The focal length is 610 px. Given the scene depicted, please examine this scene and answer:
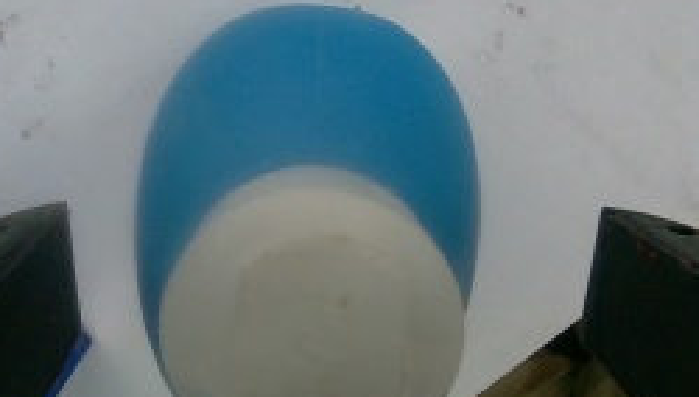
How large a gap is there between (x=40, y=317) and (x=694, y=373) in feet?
0.289

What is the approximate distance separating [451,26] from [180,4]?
0.339ft

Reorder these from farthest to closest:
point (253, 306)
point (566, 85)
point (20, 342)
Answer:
point (566, 85) → point (20, 342) → point (253, 306)

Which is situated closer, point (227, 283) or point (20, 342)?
point (227, 283)

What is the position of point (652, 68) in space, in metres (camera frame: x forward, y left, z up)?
(0.252, -0.116, 0.051)

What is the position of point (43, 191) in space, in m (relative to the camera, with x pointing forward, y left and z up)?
(0.236, 0.126, 0.003)

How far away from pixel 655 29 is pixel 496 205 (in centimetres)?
9.0

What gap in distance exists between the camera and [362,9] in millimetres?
231

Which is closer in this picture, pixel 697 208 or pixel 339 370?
pixel 339 370

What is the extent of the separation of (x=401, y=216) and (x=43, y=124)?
21.5 centimetres

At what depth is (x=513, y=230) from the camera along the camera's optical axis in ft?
0.857

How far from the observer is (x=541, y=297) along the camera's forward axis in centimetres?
27.0

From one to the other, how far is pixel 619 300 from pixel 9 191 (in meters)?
0.228

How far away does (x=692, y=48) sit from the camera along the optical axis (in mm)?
253

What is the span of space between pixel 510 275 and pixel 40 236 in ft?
0.707

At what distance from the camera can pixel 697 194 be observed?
10.45 inches

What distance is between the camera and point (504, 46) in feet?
0.794

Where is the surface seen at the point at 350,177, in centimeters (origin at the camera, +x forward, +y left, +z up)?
(6.3, 0.0, 0.2)

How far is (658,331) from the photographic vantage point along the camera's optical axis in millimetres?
88

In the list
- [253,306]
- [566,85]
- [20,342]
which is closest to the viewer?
[253,306]

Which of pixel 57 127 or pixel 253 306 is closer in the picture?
pixel 253 306

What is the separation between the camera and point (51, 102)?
0.744 ft

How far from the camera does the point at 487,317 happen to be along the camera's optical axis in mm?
270
